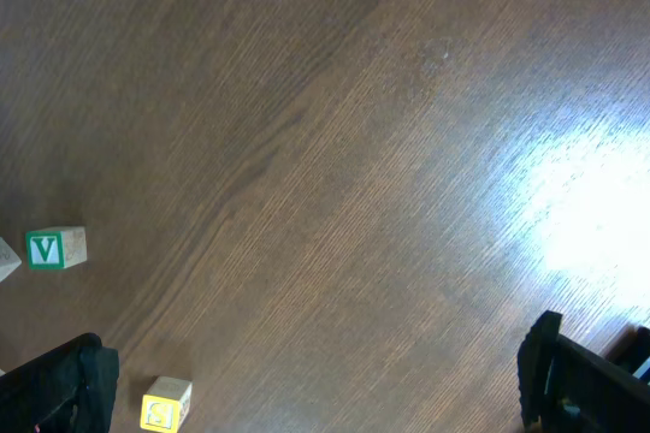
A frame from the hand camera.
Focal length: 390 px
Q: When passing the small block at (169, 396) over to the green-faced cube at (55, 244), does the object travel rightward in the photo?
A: no
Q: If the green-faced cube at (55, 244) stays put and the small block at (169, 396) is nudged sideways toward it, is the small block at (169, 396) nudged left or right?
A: left
